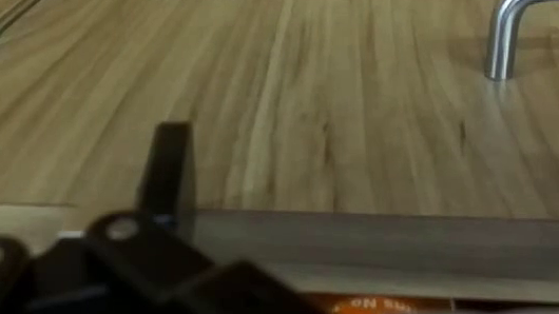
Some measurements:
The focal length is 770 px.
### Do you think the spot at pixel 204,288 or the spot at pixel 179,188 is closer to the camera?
the spot at pixel 204,288

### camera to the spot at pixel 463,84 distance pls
around 230 millimetres

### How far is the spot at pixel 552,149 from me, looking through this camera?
around 195 millimetres

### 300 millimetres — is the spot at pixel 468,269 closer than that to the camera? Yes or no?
yes

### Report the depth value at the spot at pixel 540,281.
around 176 millimetres

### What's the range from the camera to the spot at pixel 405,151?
around 196 millimetres

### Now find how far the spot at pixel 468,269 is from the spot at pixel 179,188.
around 76 millimetres

